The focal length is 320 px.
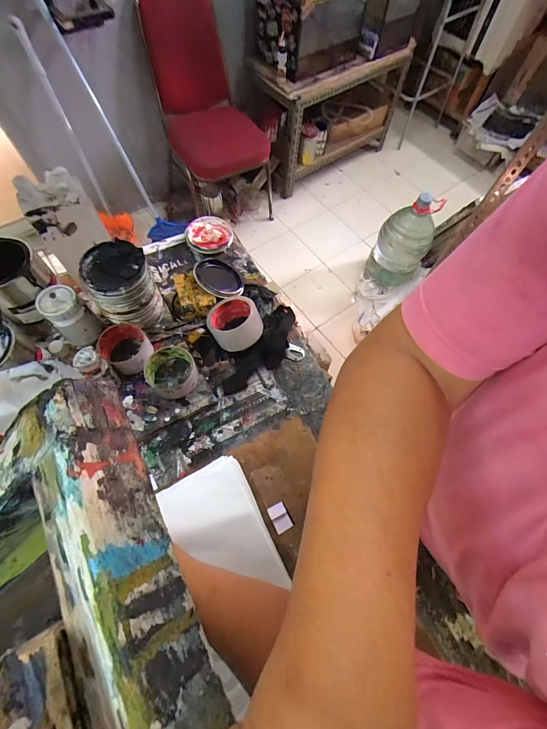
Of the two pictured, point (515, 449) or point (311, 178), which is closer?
point (515, 449)

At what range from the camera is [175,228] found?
5.625 ft

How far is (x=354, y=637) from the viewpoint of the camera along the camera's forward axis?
0.123m

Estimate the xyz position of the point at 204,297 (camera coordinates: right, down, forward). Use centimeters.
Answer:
(-13.2, -12.9, 61.7)

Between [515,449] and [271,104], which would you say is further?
[271,104]

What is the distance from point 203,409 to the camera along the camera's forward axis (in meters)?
0.575

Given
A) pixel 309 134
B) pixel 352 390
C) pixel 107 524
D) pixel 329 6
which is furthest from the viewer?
pixel 309 134

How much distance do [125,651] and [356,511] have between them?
0.358ft

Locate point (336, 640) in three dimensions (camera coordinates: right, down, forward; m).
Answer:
(0.024, 0.106, 0.123)

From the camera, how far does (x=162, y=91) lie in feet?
4.986

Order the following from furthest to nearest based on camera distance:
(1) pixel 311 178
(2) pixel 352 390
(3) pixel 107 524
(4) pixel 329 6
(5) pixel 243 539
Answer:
(1) pixel 311 178, (4) pixel 329 6, (5) pixel 243 539, (2) pixel 352 390, (3) pixel 107 524

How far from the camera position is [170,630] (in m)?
0.130

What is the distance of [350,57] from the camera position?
1628mm

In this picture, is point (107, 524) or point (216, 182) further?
point (216, 182)

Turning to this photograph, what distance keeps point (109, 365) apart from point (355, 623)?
50.5 cm

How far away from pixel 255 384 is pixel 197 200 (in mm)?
1536

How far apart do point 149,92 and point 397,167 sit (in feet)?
5.656

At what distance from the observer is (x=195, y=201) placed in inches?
69.35

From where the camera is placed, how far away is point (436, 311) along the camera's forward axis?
22.2 cm

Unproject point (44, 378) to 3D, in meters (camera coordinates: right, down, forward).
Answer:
(-0.251, 0.016, 0.351)

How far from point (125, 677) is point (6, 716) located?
33mm

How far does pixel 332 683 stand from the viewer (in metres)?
0.114

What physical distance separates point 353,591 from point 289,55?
1.929 m
